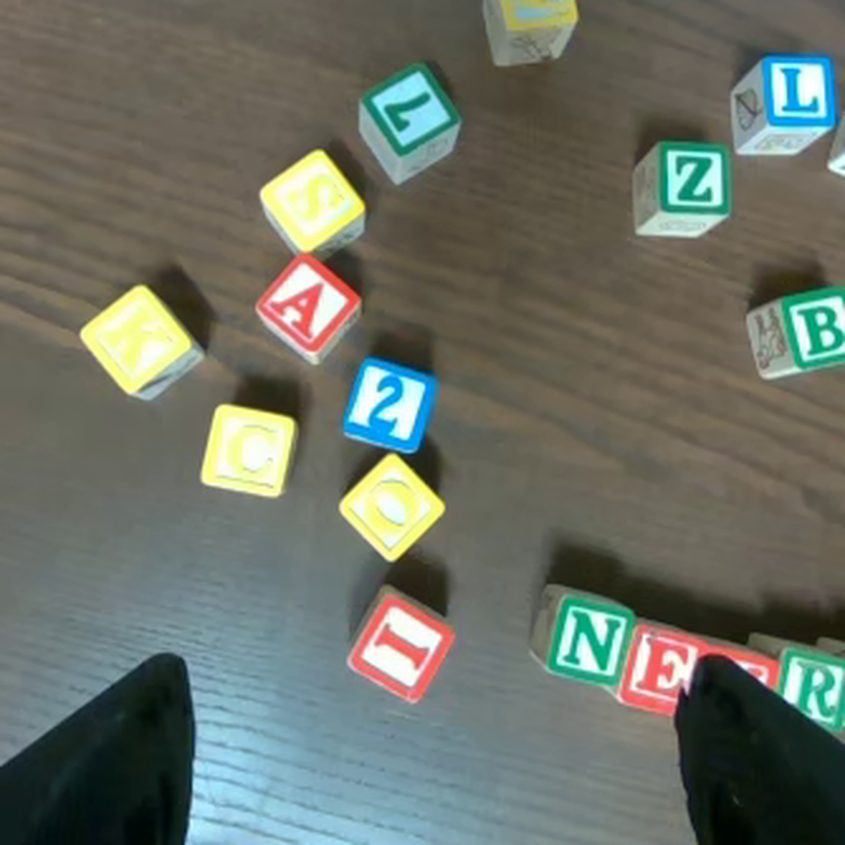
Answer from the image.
The yellow-faced block seen at (393, 509) lies roughly 21 centimeters from the fingertips.
Depth-wise, along the approach, the red-framed cube seen at (309, 307) lies in front of the fingers by 22 centimeters.
Relative to the camera, the yellowish cube seen at (148, 350) sits at a depth of 30 centimeters.
With the gripper as reference, the yellowish cube seen at (148, 350) sits to the left.
